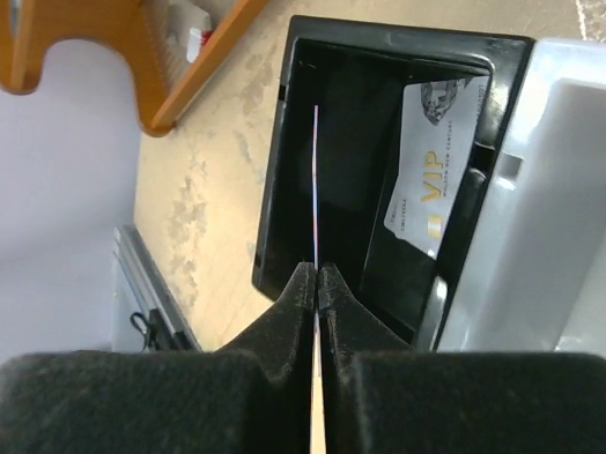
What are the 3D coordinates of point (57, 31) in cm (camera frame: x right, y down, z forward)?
(-26.3, -20.9, 48.8)

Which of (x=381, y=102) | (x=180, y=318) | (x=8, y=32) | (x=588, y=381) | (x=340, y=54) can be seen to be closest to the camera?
(x=588, y=381)

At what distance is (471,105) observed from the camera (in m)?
0.214

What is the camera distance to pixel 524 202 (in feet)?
0.409

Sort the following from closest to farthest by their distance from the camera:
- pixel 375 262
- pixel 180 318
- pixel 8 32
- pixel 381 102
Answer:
pixel 381 102
pixel 375 262
pixel 8 32
pixel 180 318

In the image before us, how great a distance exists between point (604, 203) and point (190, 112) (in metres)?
0.435

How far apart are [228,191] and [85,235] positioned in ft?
1.369

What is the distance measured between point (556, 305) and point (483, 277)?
5.7cm

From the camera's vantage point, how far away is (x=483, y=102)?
13.0cm

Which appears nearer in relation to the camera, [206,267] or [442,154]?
[442,154]

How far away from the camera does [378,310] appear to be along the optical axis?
0.281 metres

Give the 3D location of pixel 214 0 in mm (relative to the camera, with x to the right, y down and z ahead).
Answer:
(-84, -214, 427)

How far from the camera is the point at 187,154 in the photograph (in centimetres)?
52.0

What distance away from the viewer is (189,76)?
434 millimetres

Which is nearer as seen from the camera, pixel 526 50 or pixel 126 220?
pixel 526 50

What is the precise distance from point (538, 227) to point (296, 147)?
0.123m

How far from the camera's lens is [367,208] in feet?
0.878

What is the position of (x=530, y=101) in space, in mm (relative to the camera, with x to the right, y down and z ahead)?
(61, -34, 118)

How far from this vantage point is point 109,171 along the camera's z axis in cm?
70.8

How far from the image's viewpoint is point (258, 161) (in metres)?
0.393

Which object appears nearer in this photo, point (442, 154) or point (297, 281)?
point (297, 281)

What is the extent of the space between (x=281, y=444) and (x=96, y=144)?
2.314 feet

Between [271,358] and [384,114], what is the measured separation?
19.8cm
